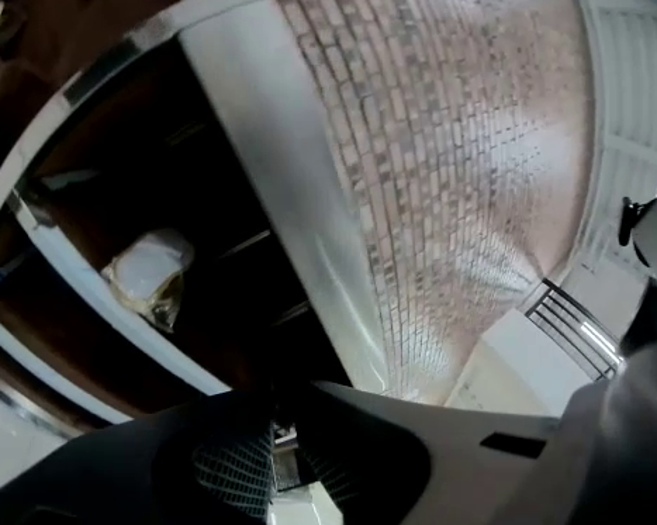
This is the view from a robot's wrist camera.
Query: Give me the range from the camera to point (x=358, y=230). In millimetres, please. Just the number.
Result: 230
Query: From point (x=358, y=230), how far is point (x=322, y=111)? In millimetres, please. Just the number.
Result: 120
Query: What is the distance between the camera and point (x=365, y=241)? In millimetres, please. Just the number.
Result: 241
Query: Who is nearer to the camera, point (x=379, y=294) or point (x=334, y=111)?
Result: point (x=334, y=111)
